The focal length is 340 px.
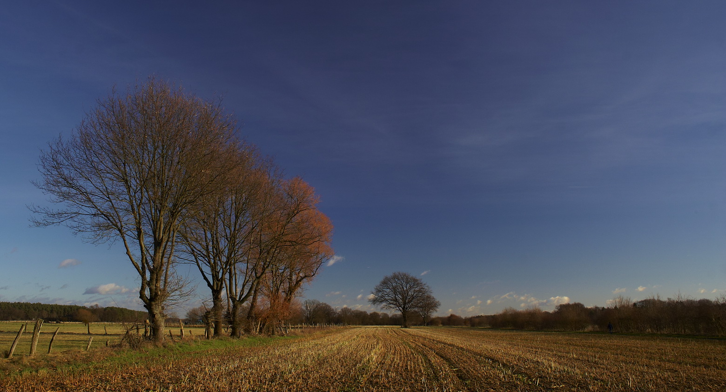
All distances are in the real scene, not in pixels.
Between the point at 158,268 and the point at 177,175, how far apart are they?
13.9 feet

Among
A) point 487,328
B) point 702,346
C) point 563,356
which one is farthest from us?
point 487,328

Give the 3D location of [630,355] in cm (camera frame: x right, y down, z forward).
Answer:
(1201, 718, 1532)

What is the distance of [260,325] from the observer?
94.1 feet

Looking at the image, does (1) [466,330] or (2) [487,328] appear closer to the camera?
(1) [466,330]

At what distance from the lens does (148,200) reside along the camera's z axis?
1523cm

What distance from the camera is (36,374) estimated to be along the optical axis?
9375mm

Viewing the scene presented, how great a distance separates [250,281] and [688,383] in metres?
22.8

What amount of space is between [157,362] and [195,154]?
28.7 ft

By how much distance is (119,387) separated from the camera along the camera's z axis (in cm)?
838

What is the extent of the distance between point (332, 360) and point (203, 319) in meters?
11.0

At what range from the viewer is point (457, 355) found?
1558 centimetres

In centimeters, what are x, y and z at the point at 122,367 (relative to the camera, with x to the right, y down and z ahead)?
(-770, 549, 1091)

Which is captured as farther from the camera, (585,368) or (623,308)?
(623,308)

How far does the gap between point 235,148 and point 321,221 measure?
1669 cm

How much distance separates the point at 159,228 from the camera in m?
15.3

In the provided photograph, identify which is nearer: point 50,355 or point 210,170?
point 50,355

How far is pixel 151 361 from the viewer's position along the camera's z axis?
1246 cm

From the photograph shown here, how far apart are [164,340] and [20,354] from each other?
472 centimetres

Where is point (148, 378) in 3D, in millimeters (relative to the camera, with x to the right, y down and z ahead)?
(-5853, 4995, 9328)

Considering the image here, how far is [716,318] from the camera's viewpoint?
27531 millimetres

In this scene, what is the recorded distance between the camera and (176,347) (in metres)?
15.3

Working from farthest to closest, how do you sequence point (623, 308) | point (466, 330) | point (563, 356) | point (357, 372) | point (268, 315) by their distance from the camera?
point (466, 330)
point (623, 308)
point (268, 315)
point (563, 356)
point (357, 372)
